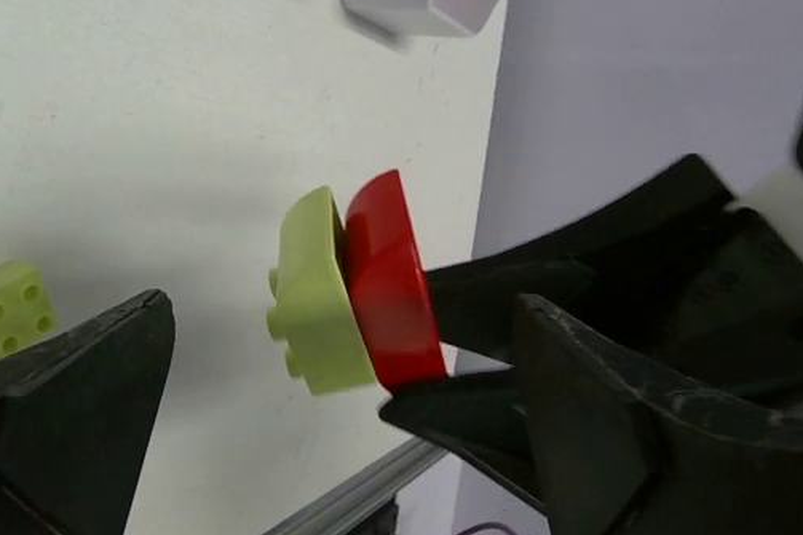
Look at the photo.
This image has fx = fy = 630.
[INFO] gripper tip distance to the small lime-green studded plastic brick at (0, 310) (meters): 0.179
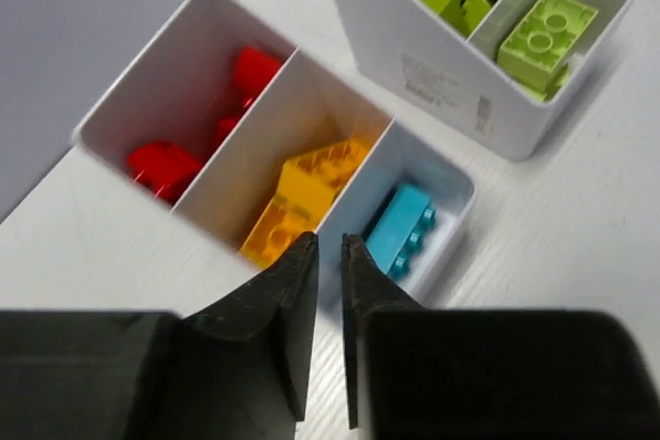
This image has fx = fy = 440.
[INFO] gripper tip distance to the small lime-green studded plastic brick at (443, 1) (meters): 0.142
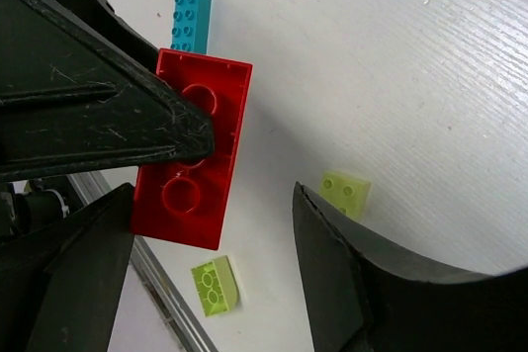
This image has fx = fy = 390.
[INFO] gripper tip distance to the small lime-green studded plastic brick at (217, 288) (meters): 0.235
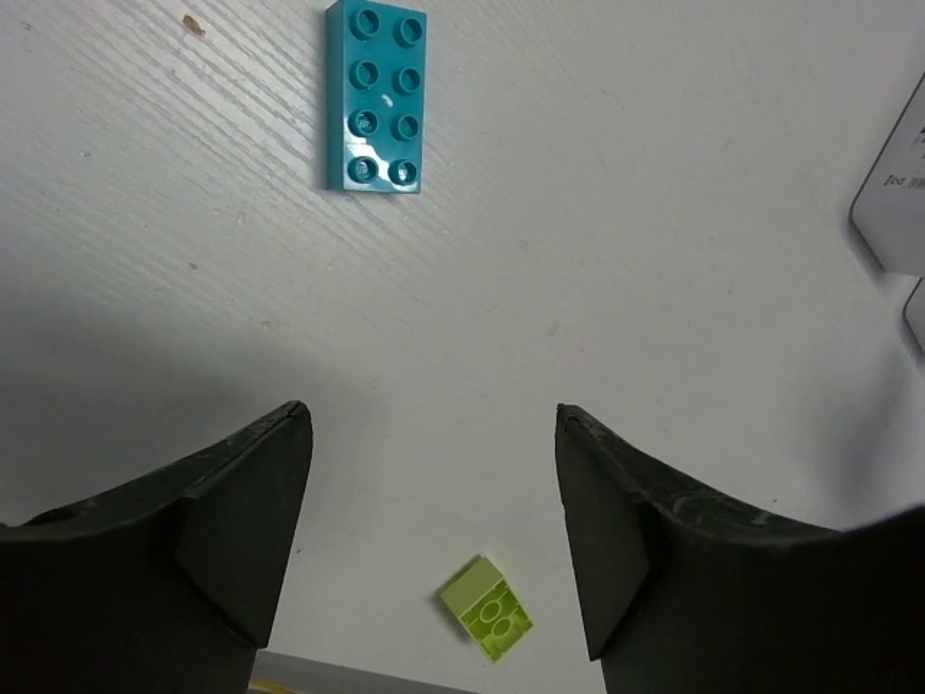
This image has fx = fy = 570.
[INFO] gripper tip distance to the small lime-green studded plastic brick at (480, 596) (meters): 0.178
